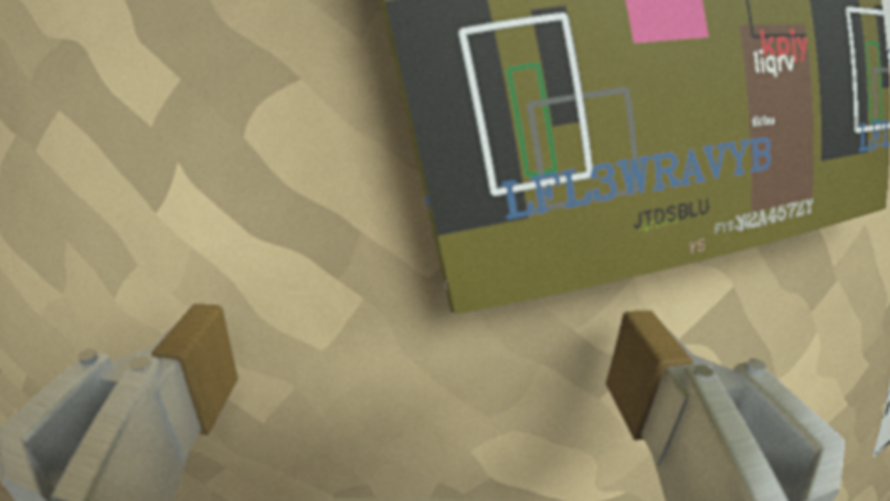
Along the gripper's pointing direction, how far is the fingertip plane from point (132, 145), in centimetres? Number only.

1.6

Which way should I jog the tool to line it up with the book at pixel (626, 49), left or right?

right

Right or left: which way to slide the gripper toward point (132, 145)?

left

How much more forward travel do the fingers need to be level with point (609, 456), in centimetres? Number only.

1.1

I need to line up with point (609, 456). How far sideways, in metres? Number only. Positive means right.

0.065

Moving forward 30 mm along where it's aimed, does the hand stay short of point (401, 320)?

no

